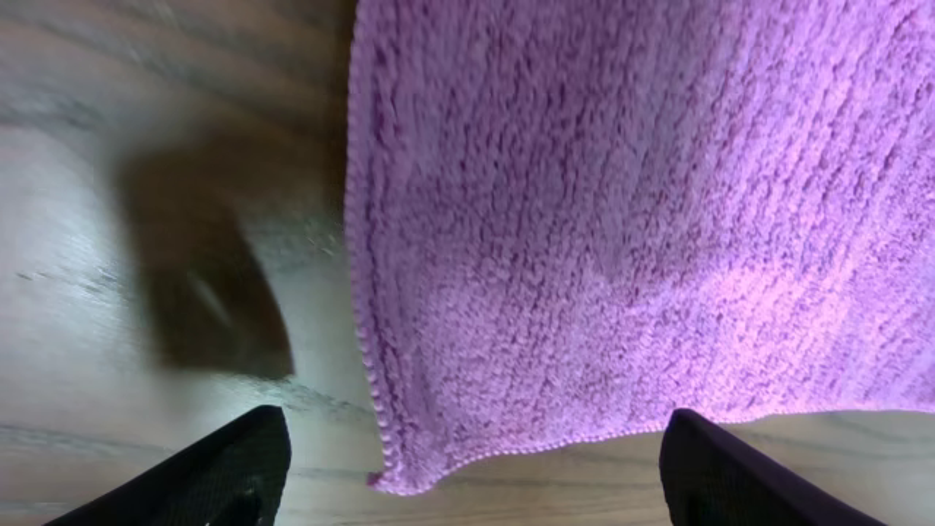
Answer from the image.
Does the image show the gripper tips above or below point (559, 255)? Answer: The gripper tips appear below point (559, 255) in the image.
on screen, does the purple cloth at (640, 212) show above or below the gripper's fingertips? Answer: The purple cloth at (640, 212) appears above the gripper's fingertips in the photo.
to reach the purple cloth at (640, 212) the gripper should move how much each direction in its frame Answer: Shift 0.042 meters right, 0.033 meters up and 0.039 meters forward.
